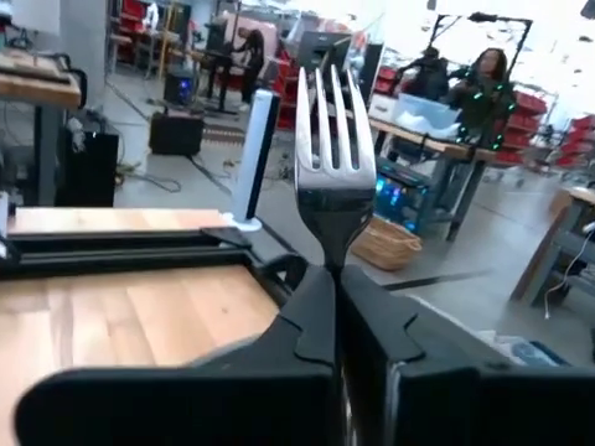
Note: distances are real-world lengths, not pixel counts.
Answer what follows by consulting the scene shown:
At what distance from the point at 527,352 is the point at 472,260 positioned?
149.3 centimetres

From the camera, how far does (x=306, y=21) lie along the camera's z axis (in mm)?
4500

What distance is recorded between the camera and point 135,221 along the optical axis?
610 millimetres

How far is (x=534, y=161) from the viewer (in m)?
4.783

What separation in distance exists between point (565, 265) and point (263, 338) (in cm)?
304.5

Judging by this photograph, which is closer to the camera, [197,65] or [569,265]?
[569,265]

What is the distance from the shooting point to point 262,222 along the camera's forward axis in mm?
2942

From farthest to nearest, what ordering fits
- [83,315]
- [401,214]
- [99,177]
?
1. [401,214]
2. [99,177]
3. [83,315]

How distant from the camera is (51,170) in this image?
1.953 metres

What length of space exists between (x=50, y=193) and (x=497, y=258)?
129.14 inches

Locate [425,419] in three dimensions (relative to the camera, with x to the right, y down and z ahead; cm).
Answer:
(1.5, 2.3, 4.6)

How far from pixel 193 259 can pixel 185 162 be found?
341.6 centimetres

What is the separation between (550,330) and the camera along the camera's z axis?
243.5 centimetres

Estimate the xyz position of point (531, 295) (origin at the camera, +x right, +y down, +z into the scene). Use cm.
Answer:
(155.2, 48.2, 268.4)

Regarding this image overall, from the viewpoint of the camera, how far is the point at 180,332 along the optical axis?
414 millimetres

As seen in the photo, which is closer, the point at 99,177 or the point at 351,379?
the point at 351,379

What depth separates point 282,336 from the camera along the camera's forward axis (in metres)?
0.068
